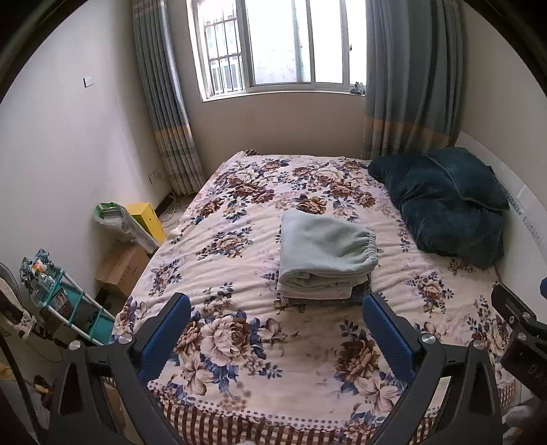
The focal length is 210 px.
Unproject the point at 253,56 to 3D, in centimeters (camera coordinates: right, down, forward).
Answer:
(-20.4, -154.5, 135.2)

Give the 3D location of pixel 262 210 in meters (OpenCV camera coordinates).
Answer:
(-0.078, -0.115, 1.107)

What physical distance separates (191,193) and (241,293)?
1.774 m

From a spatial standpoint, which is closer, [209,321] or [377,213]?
[209,321]

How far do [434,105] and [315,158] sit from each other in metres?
1.141

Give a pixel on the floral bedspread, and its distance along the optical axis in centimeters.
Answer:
(239,342), 62.0 centimeters

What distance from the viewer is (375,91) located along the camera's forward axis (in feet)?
3.874

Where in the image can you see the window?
[280, 45]

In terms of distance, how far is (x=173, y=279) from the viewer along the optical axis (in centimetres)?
83.4

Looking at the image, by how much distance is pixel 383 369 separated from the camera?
507 mm

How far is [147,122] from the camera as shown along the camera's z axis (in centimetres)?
158.1

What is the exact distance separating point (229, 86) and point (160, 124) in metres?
0.763

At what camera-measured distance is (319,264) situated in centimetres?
57.0

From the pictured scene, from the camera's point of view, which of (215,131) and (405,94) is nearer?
(405,94)

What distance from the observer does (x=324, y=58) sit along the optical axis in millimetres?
1267

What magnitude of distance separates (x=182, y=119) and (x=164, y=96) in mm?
306

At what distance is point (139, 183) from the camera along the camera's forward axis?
65.94 inches

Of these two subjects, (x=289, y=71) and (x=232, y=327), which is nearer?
(x=232, y=327)

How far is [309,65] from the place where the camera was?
131.8 cm
